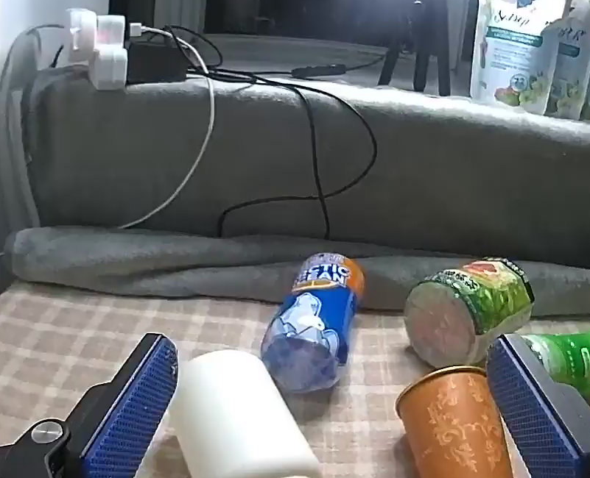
What's the range from the camera to point (x=215, y=27)?
A. 1.094 meters
B. 1.672 meters
A
Find the depth of point (x=4, y=318).
A. 0.250 meters
B. 0.368 meters
C. 0.799 meters
D. 0.542 meters
B
How far apart, point to point, are point (x=358, y=34) and point (x=383, y=37)?
A. 0.067 meters
B. 0.111 meters
A
Between point (x=263, y=126) and point (x=358, y=34), which is nearer the lens?
A. point (x=263, y=126)
B. point (x=358, y=34)
A
